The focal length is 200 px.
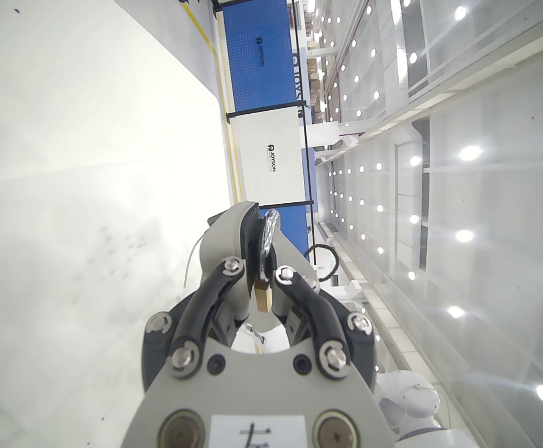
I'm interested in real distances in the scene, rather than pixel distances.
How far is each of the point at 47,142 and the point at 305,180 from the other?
10.099 feet

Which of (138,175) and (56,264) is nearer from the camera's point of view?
(56,264)

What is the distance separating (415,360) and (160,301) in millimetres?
6479

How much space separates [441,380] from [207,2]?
326.29 inches

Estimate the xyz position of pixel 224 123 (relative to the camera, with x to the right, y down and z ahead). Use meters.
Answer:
(-0.555, -1.446, 2.868)

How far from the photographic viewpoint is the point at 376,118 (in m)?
5.773

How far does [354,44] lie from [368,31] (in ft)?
2.379

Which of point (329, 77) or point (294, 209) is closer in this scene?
point (294, 209)

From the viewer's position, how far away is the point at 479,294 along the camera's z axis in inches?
145.62

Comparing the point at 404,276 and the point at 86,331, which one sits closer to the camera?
the point at 86,331

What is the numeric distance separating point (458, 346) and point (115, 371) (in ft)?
20.724

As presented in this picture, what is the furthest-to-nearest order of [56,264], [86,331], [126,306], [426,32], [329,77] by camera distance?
[329,77] → [426,32] → [126,306] → [86,331] → [56,264]

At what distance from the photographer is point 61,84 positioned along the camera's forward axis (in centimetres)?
18.4

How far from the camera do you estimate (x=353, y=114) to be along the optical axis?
680.9cm

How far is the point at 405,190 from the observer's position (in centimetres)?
552.0

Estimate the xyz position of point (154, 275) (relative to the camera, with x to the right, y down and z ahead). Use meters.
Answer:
(-0.176, 0.082, 0.321)

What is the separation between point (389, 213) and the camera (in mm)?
6079

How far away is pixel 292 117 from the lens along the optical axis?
2871 mm

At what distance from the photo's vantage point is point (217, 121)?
641mm

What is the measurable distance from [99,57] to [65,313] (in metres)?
0.296

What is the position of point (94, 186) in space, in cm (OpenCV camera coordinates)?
(-19.4, -4.4, 22.4)

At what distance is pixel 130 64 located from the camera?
11.05 inches

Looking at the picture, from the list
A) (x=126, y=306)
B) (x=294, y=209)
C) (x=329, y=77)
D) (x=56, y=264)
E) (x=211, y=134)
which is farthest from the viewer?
(x=329, y=77)
